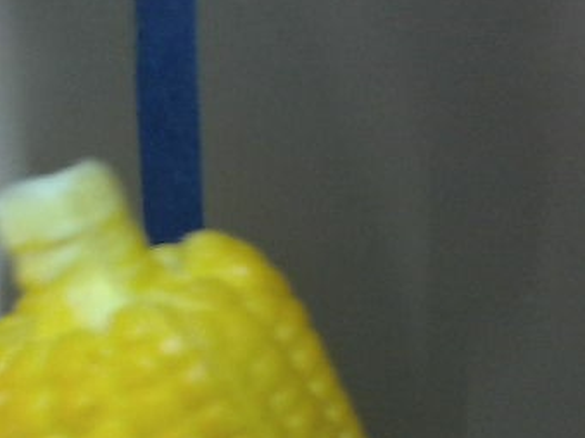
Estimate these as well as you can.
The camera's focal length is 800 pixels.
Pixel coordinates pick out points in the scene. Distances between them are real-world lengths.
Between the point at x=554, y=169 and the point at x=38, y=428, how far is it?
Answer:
They're about 9.5 centimetres apart.
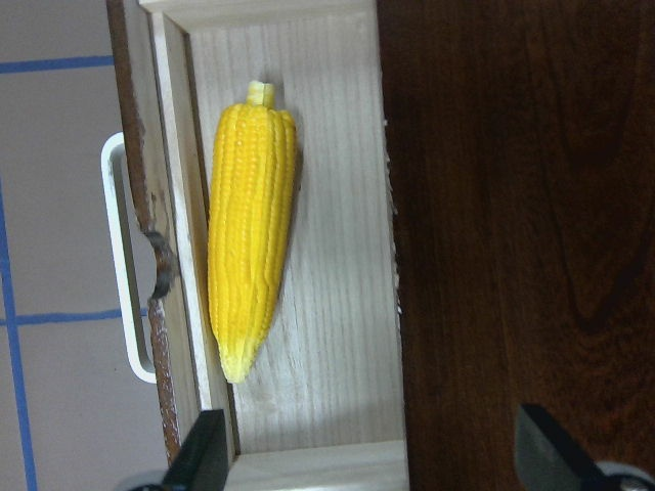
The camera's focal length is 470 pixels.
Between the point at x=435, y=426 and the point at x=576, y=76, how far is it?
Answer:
They're about 19.4 centimetres apart.
